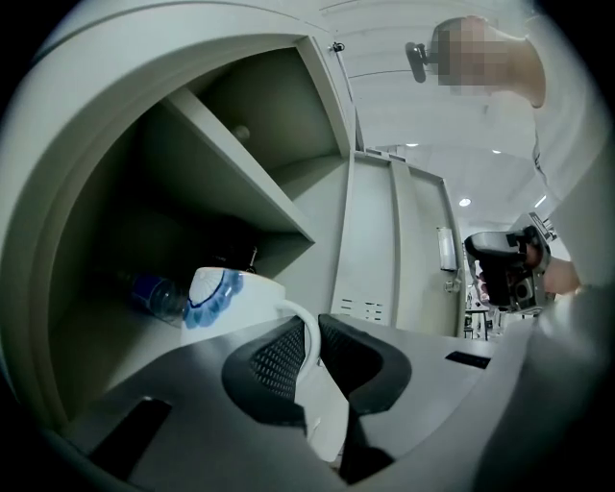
Query: the depth at the spot at pixel [353, 243]?
Options: 0.121 m | 0.239 m
Result: 0.239 m
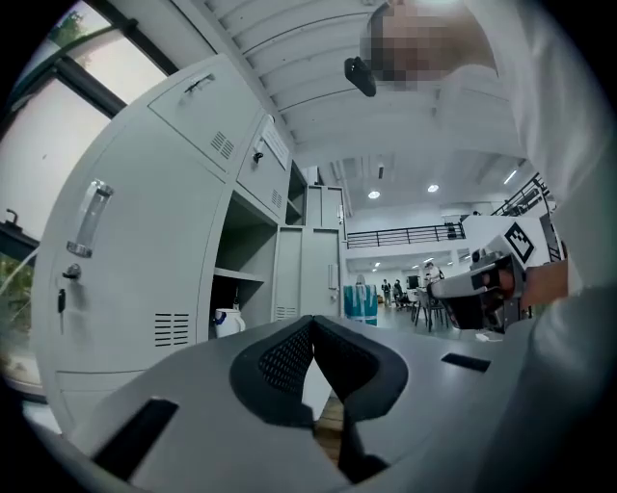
Query: the depth at the spot at pixel [217, 265]?
Options: 0.145 m | 0.241 m | 0.401 m | 0.667 m
Result: 0.667 m
